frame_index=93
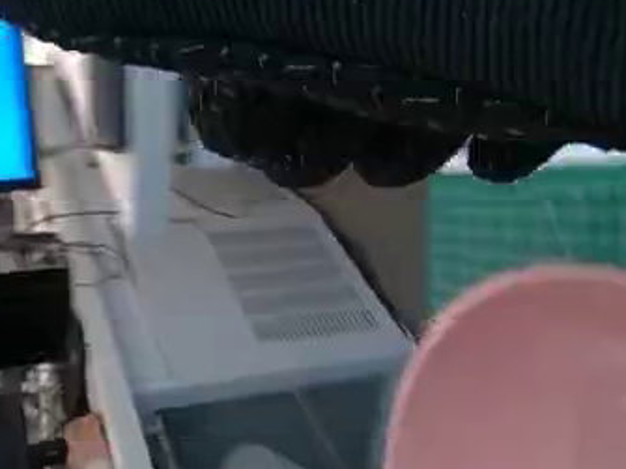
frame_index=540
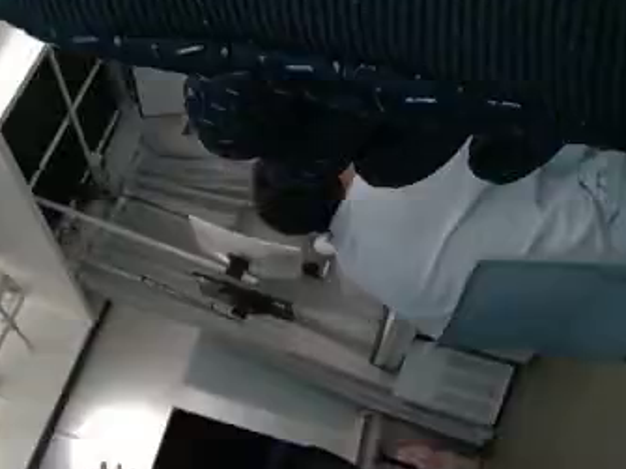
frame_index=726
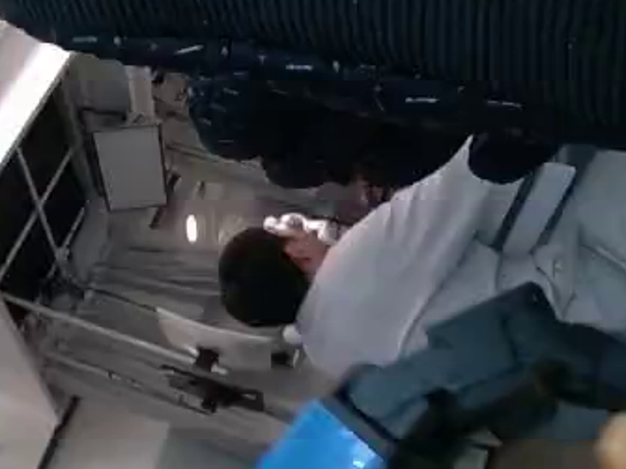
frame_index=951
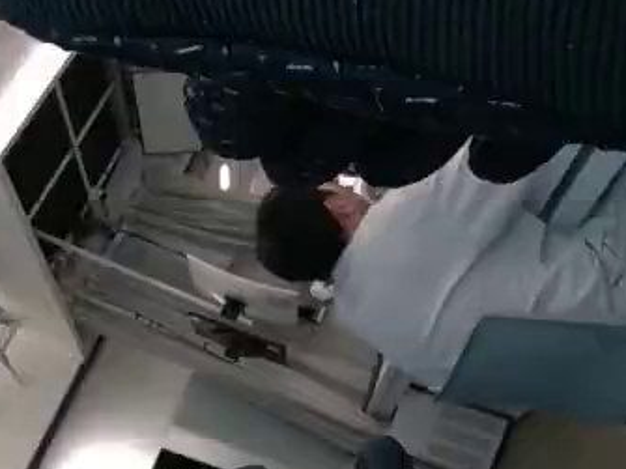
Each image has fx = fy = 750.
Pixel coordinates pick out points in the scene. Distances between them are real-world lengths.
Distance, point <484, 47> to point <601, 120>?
1.3 cm
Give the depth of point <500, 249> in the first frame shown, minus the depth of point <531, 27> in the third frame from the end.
29.6 cm
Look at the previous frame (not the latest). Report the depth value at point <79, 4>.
11.3 cm
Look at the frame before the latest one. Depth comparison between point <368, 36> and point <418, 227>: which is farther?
point <418, 227>
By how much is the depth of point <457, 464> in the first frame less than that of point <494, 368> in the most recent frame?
91.4 cm
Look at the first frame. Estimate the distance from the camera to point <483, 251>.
38.2 cm
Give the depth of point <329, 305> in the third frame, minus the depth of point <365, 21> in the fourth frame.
115.6 cm
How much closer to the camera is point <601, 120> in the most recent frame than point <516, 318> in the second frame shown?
115.3 cm
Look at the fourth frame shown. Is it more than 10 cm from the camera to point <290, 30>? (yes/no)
no
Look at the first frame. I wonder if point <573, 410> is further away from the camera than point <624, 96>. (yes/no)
yes
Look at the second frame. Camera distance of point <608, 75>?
7.3 cm
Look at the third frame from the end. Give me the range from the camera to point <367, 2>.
7.6 cm
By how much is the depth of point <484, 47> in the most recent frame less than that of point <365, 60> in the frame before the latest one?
4.2 cm
